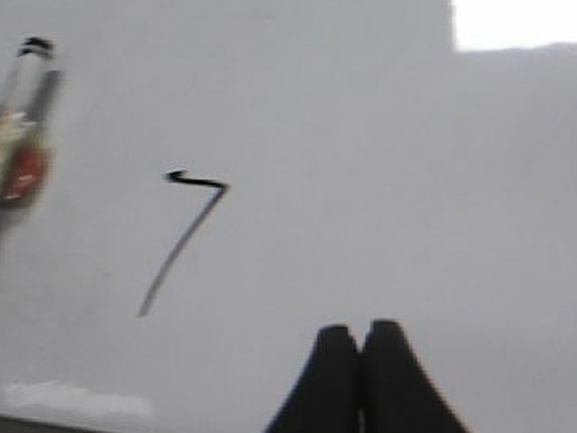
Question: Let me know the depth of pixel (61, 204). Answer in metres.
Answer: Close to 0.408 m.

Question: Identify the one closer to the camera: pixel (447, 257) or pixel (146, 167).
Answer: Pixel (447, 257), it seems.

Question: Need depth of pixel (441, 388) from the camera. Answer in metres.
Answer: 0.318 m, roughly.

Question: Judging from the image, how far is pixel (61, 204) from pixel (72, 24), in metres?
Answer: Estimated: 0.102 m.

